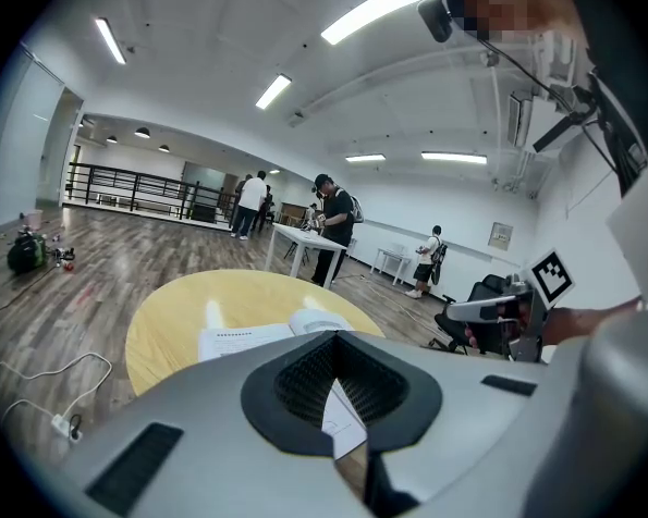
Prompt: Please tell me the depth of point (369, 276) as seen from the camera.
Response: Point (369, 276) sits about 3.866 m away.

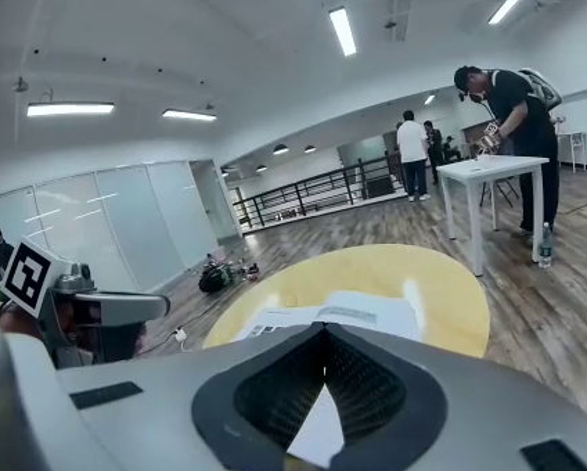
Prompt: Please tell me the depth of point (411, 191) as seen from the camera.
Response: Point (411, 191) sits about 3.553 m away.

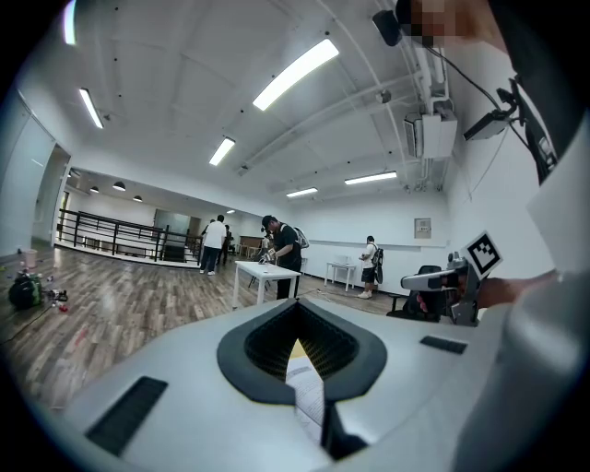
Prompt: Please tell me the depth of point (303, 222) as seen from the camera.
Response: Point (303, 222) sits about 5.928 m away.

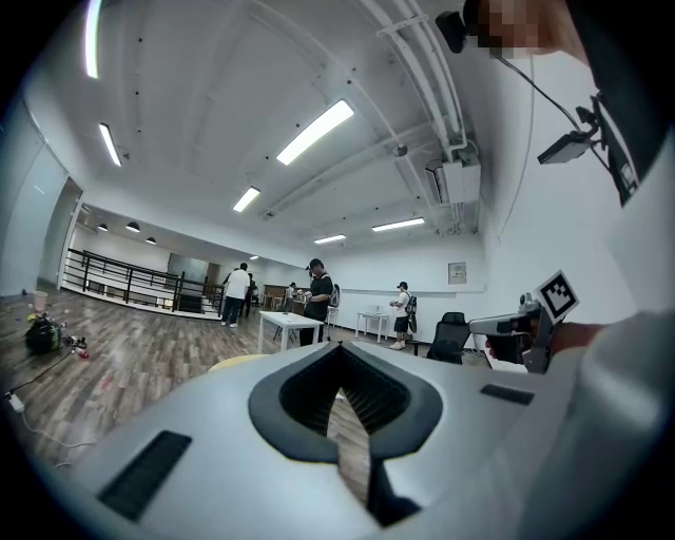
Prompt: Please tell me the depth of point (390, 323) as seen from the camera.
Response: Point (390, 323) sits about 4.537 m away.

